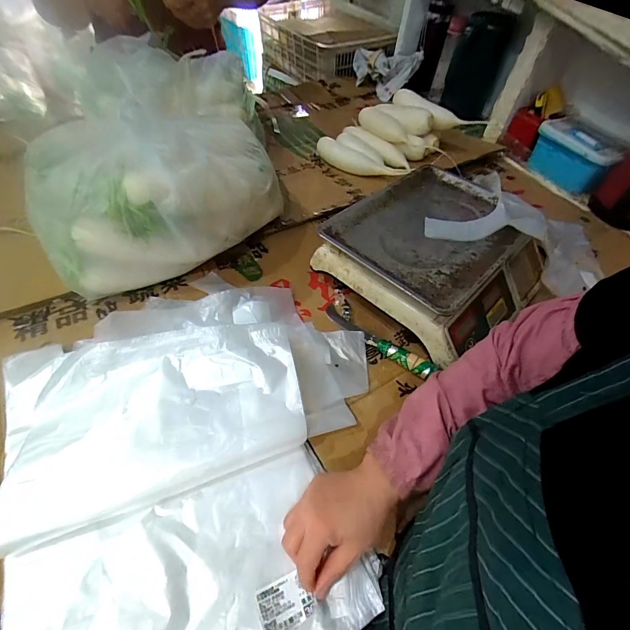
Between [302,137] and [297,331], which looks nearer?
[297,331]

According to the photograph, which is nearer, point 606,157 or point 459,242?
point 459,242

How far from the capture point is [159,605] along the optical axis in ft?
1.017

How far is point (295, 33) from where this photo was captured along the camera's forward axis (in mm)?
1181

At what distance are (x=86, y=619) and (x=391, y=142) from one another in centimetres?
99.5

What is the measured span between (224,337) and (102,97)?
562mm

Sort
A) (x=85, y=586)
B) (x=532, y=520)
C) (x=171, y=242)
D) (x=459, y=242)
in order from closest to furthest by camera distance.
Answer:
(x=532, y=520) < (x=85, y=586) < (x=171, y=242) < (x=459, y=242)

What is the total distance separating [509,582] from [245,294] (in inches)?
17.61

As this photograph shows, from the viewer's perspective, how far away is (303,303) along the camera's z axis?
22.77 inches

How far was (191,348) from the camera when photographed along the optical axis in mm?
406

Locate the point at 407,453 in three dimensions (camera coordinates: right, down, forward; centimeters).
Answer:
(9.4, 14.1, 34.0)

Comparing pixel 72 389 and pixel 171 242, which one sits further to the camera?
pixel 171 242

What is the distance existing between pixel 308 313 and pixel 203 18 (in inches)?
29.55

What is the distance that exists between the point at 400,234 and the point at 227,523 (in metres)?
0.470

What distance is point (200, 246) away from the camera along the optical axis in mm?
521

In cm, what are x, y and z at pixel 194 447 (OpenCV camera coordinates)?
(-13.1, 14.4, 36.5)

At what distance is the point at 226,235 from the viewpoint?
55.5 cm

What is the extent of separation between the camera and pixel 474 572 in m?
0.191

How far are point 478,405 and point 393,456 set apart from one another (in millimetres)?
105

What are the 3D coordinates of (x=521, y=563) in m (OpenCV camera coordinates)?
(0.105, 0.126, 0.170)

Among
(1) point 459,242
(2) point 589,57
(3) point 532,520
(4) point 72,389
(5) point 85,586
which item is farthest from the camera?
(2) point 589,57

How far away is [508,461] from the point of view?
0.205 meters

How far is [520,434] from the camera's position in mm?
211
